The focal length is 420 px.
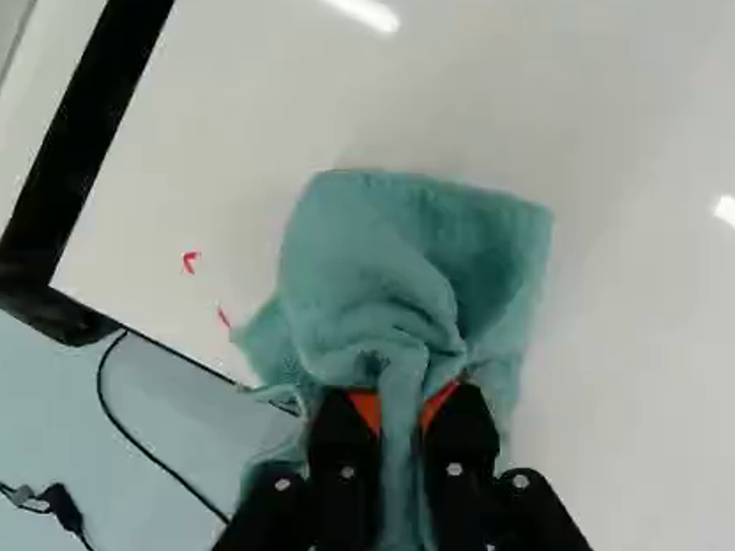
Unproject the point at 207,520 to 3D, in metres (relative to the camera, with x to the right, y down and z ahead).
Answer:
(-0.396, 0.606, 1.032)

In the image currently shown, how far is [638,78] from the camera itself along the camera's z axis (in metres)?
0.19

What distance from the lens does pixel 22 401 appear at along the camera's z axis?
1065 mm

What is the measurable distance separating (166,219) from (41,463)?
3.961 ft

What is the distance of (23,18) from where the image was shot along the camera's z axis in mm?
283

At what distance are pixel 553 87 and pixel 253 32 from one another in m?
0.15

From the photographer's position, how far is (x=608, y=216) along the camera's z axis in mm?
195

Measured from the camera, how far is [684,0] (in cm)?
19.0

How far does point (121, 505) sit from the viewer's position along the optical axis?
105.1 centimetres

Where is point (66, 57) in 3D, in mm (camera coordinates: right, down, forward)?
(-188, -136, 283)

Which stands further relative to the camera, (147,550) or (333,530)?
(147,550)

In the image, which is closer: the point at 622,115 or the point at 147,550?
the point at 622,115

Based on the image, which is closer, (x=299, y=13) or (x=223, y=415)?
(x=299, y=13)

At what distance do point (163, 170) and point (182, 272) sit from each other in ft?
0.17

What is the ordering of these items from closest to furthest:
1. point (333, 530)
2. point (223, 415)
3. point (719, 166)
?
point (333, 530)
point (719, 166)
point (223, 415)

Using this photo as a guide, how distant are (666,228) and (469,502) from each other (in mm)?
164

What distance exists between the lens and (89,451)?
3.463 ft

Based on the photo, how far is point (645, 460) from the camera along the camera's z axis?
0.20 m

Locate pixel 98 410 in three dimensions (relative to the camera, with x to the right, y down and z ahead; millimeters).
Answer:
(-657, 332, 1054)

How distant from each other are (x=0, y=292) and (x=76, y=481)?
645 millimetres

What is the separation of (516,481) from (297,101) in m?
0.19

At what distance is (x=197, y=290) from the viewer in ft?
0.72

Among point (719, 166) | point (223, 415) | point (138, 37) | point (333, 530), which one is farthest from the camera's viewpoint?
point (223, 415)
